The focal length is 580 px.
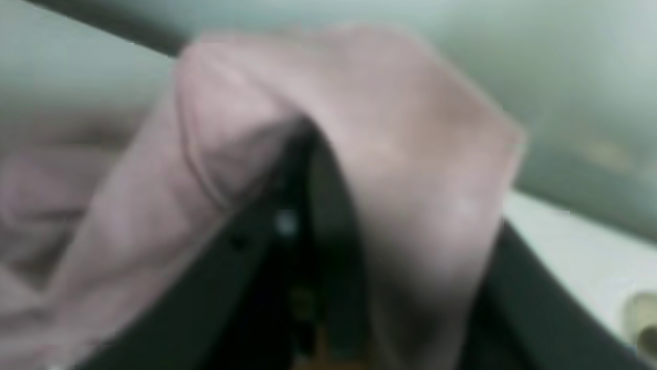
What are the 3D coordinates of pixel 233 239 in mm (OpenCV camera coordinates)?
(-14, 8, 88)

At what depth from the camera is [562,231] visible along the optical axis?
47.6cm

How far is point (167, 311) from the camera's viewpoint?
72 millimetres

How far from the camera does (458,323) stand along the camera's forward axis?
84 mm

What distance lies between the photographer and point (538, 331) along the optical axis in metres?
0.066

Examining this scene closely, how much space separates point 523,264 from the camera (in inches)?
3.17

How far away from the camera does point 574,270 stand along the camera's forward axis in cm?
46.1

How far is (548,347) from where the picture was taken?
2.51 inches

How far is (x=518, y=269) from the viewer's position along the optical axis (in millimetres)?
79

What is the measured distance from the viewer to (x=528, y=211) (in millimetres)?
488
